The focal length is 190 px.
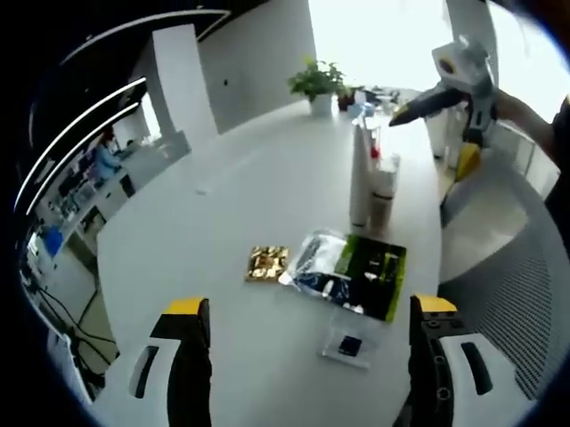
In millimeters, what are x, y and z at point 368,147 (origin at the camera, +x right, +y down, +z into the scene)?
(76, -83, 197)

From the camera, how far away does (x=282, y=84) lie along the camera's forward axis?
2.125 m

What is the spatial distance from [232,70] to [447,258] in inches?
128.19

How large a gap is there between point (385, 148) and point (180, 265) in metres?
0.628

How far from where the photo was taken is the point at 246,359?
0.175m

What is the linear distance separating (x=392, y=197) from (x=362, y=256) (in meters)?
0.095

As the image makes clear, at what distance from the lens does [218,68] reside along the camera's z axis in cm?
206.3

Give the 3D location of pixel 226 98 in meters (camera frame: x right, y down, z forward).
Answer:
(-1.236, -1.970, 2.436)

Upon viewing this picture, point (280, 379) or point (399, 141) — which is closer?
point (280, 379)

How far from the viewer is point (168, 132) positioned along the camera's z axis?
6.328 feet

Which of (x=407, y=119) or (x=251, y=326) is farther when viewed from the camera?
(x=407, y=119)

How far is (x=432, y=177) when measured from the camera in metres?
0.379

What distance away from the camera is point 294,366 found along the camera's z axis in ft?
0.542

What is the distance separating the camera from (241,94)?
92.71 inches

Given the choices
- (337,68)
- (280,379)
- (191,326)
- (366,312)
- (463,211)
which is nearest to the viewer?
(191,326)

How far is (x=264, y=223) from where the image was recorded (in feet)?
1.152

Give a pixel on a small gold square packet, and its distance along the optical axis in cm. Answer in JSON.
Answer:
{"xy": [267, 262], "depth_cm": 28.2}

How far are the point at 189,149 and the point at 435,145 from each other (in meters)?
2.467
